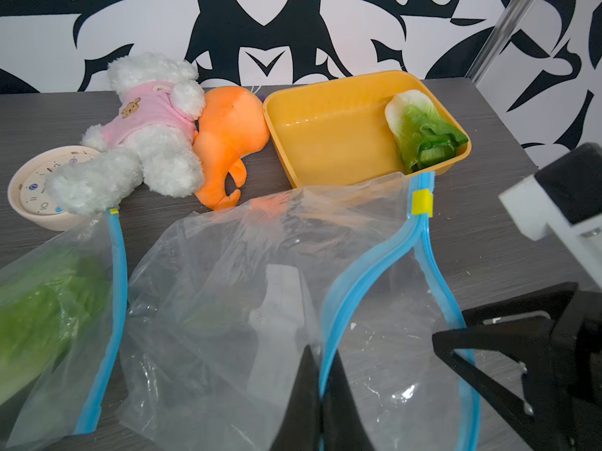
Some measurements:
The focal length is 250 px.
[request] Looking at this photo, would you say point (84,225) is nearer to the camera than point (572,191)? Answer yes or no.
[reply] No.
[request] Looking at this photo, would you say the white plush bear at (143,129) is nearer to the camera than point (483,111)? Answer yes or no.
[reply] Yes.
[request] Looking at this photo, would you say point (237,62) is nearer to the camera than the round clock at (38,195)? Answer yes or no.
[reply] No.
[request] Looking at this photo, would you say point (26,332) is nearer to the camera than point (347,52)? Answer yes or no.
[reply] Yes.
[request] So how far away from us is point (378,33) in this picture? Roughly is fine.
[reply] 0.55 m.
